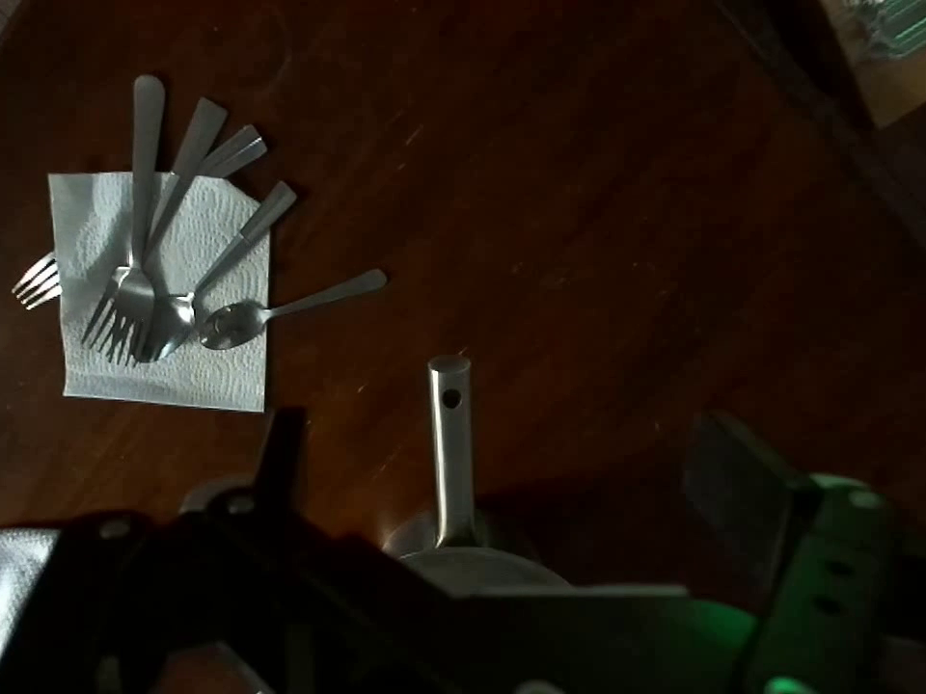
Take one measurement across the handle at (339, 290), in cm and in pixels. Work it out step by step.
Real span ~ 8.5 cm
Opposite edges: (270, 314), (385, 276)
Span in the image = sqrt((385 - 270)**2 + (314 - 276)**2) = 121 px
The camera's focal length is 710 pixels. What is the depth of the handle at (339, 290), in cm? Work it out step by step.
Depth = focal length * real span / span in the image = 710 * 8.5 / 121 = 49.9 cm
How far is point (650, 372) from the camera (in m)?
0.500
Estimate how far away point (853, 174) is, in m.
0.446
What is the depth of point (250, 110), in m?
0.447
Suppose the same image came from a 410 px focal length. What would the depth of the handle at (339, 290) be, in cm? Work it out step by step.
Depth = focal length * real span / span in the image = 410 * 8.5 / 121 = 28.8 cm
